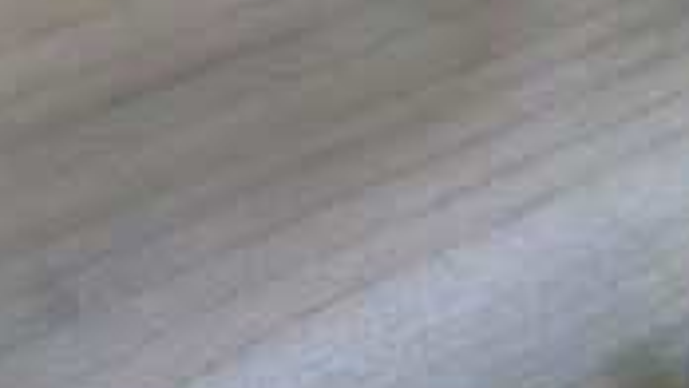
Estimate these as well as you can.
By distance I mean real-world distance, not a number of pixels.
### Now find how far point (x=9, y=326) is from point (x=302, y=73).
around 0.051 m

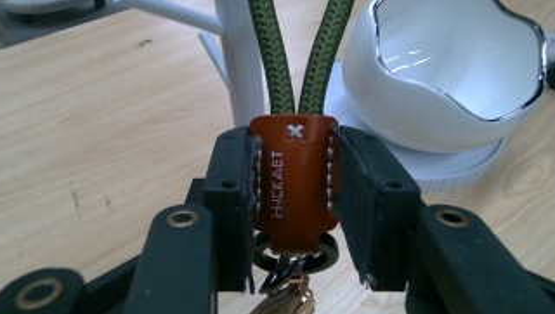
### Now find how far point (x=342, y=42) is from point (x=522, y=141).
around 0.199 m

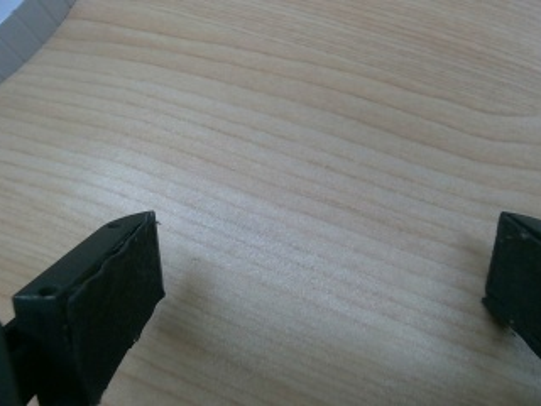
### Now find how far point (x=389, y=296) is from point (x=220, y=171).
around 0.063 m

